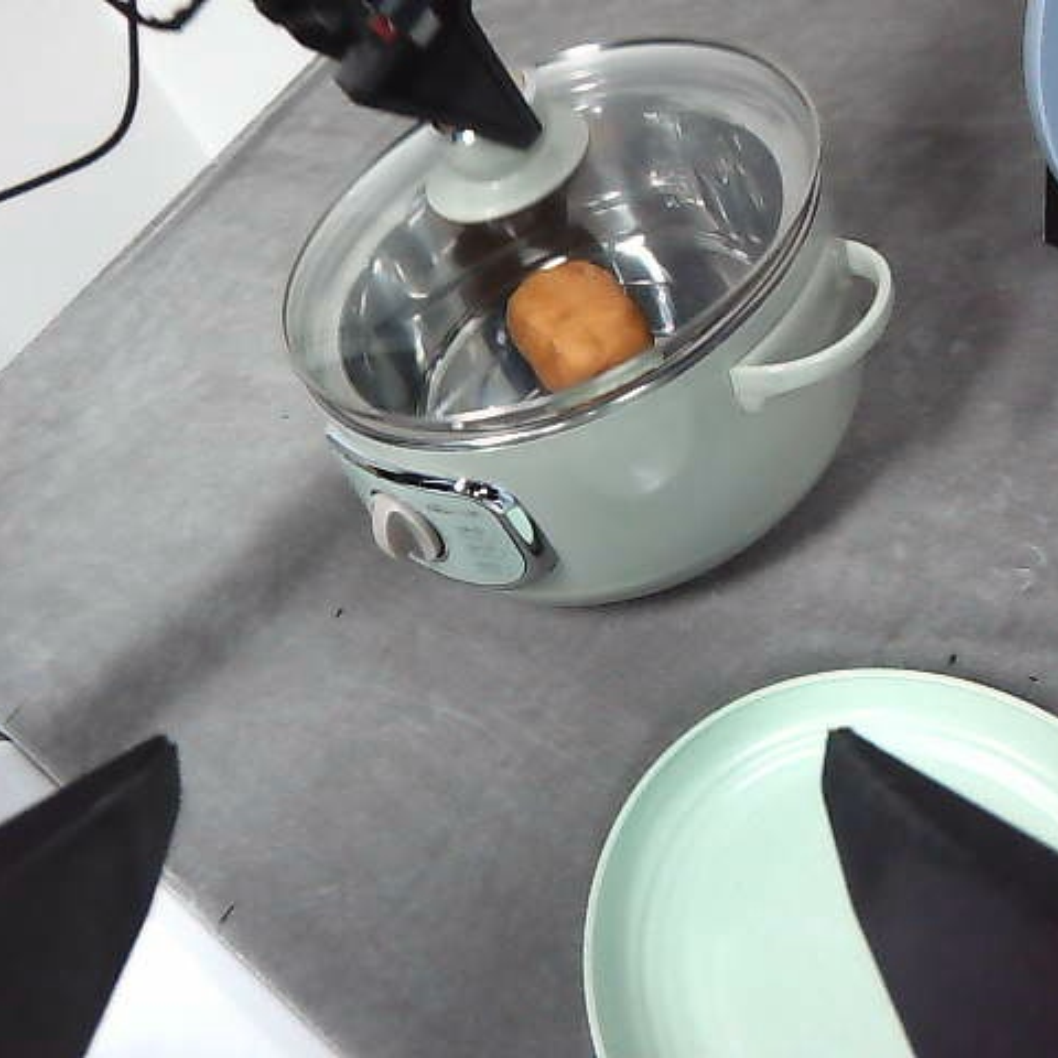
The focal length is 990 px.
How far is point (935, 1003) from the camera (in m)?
0.10
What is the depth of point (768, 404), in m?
0.38
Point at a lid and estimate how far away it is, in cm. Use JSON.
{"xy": [691, 192], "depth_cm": 48.6}
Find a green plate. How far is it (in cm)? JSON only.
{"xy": [726, 946], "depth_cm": 35.9}
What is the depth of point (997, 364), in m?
0.47
